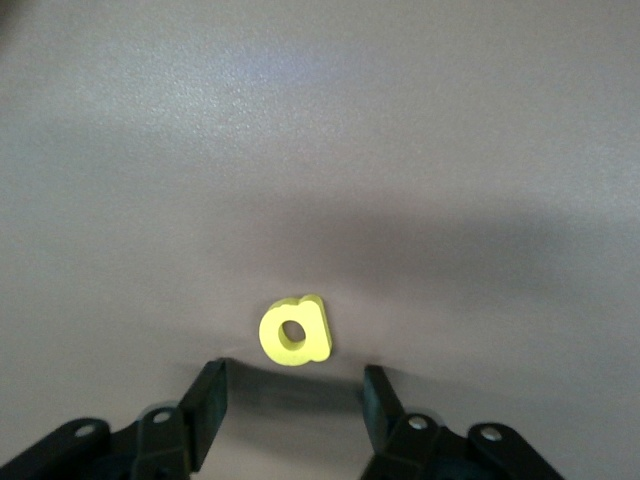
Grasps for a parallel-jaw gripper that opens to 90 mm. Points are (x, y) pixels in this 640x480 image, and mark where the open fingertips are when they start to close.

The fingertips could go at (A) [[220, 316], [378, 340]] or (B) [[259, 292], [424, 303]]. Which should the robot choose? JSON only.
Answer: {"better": "A", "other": "slips"}

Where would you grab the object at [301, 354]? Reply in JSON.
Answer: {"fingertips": [[239, 340], [357, 315]]}

